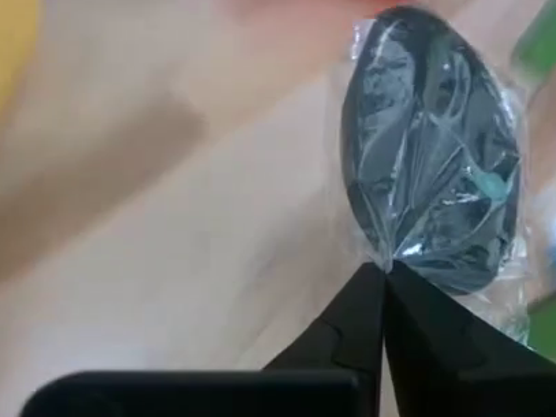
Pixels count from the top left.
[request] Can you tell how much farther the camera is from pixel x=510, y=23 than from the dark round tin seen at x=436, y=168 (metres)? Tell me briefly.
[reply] Estimated 0.189 m.
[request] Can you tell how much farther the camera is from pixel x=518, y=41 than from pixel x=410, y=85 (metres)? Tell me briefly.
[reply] Estimated 0.172 m.
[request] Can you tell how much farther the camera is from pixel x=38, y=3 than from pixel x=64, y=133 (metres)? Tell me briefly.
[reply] Estimated 0.031 m.
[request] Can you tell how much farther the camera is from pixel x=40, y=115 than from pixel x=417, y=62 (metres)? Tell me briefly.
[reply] Estimated 0.054 m.
